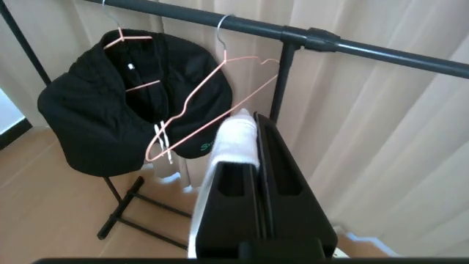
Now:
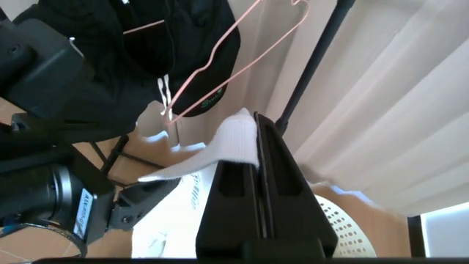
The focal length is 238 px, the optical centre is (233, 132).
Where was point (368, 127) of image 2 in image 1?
[365, 167]
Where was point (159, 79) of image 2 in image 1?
[155, 125]
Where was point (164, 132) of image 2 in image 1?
[177, 173]
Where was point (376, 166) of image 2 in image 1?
[384, 209]
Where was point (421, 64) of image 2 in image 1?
[397, 106]
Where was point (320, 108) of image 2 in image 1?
[315, 150]
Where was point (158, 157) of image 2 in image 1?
[171, 198]
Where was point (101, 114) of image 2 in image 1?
[110, 155]
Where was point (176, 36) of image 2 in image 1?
[171, 90]
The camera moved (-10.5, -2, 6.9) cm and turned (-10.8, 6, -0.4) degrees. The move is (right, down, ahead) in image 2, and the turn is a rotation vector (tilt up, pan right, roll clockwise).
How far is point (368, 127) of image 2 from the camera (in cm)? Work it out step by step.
Match in image 1: (365, 167)
Lens distortion: small
With the camera's turn undone = (365, 167) rotated by (10.8, -6, 0.4) degrees = (333, 122)
Disparity in x = 333 − 368 = -35 px
Pixels from centre = 333 − 233 = 100 px
Depth = (focal length × move right − pixels from centre × move ahead) / disparity = (238 × (-10.5) − 100 × 6.9) / (-35) = (-2499 − 690) / (-35) = -3189 / (-35) = 91.1 cm
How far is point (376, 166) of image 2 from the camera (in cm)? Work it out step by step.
Match in image 1: (384, 209)
Lens distortion: small
With the camera's turn undone = (384, 209) rotated by (10.8, -6, 0.4) degrees = (346, 160)
Disparity in x = 346 − 376 = -30 px
Pixels from centre = 346 − 233 = 113 px
Depth = (focal length × move right − pixels from centre × move ahead) / disparity = (238 × (-10.5) − 113 × 6.9) / (-30) = (-2499 − 779.7) / (-30) = -3278.7 / (-30) = 109.3 cm
